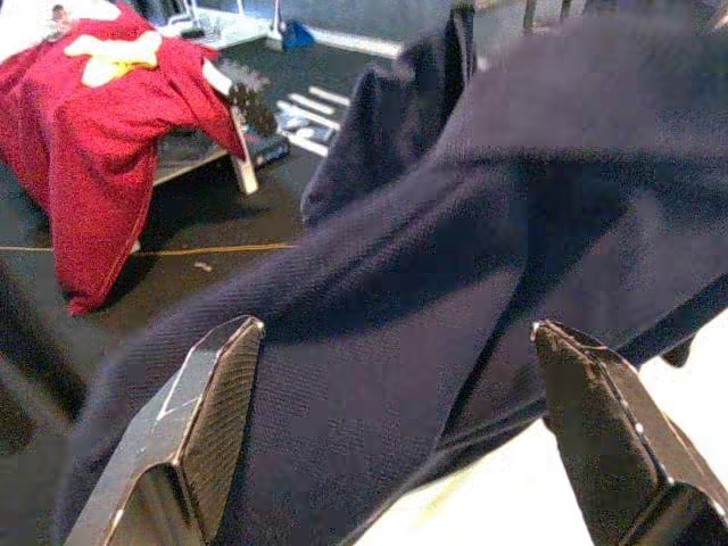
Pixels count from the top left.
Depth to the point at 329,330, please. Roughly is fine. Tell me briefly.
Approximately 12 centimetres.
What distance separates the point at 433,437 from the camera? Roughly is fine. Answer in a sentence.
It's roughly 11 centimetres from the lens.
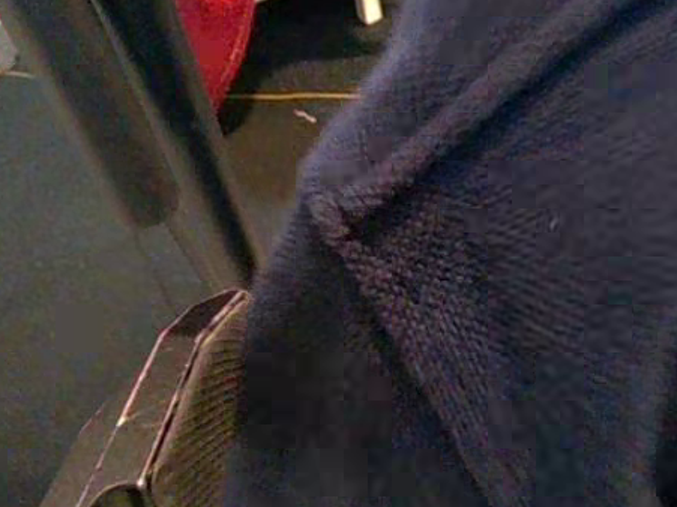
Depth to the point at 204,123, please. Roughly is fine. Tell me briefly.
Approximately 17 centimetres.
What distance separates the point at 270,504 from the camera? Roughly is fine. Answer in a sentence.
It's roughly 11 centimetres from the lens.
